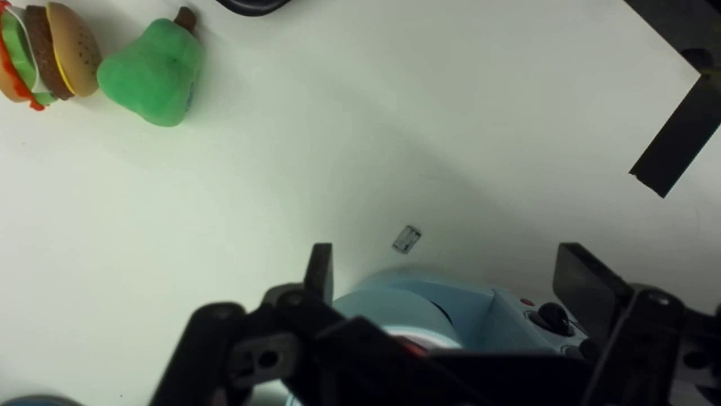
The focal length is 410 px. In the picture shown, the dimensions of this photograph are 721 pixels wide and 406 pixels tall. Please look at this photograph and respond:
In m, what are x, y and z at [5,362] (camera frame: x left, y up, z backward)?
(0.347, -0.154, -0.402)

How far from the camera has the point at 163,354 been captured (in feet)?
1.359

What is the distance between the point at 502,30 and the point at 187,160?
1.005ft

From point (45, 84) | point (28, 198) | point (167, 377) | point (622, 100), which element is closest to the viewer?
point (167, 377)

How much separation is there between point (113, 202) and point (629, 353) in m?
0.405

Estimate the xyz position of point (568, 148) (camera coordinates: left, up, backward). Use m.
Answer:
(-0.200, 0.055, -0.403)

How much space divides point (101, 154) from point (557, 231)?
1.443ft

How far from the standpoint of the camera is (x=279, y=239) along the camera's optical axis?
1.303ft

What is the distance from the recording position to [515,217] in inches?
16.33

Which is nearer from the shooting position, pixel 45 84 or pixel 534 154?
pixel 45 84

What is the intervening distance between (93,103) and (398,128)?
0.266 metres

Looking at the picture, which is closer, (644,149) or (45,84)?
(45,84)

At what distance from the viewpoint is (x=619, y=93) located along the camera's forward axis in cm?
39.5

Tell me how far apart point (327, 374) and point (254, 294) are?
0.330 m

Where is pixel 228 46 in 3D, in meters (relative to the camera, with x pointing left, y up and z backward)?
(0.114, 0.135, -0.354)

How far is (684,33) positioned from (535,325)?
1.013 ft

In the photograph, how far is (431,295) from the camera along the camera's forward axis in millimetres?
378

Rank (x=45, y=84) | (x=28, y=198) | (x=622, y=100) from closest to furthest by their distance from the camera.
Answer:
(x=45, y=84) < (x=28, y=198) < (x=622, y=100)

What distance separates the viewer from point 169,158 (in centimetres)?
37.1

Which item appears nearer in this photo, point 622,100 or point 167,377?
point 167,377

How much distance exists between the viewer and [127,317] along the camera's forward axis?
402mm

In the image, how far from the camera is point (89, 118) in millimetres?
358

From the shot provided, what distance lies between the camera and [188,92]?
12.78 inches
